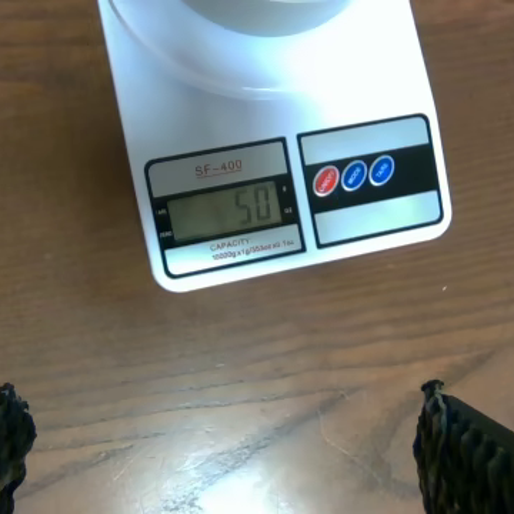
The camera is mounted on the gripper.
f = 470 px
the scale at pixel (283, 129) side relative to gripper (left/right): right
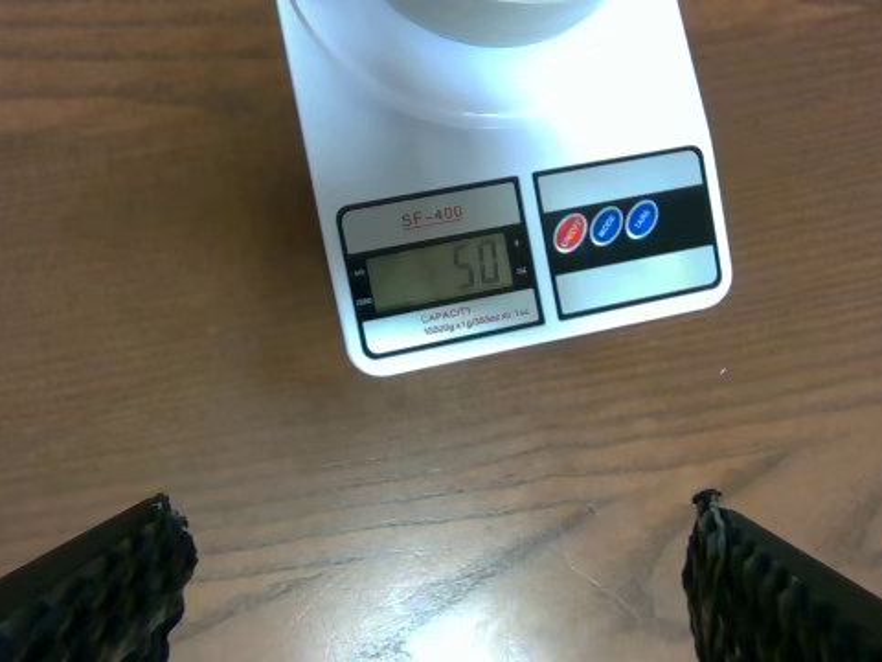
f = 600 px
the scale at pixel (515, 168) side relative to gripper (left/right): right
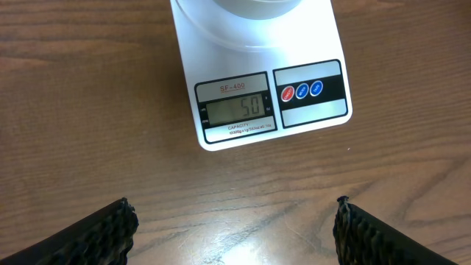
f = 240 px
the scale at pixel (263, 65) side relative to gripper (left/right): right
